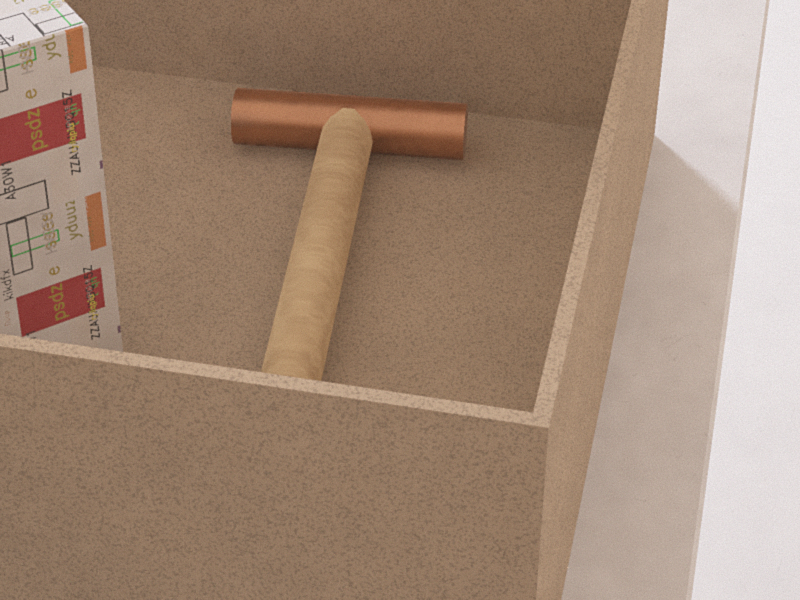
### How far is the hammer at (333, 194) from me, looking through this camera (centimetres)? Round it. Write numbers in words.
eighty-eight centimetres

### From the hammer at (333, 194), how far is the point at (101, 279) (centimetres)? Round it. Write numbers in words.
thirteen centimetres

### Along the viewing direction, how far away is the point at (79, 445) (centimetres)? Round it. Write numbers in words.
sixty centimetres

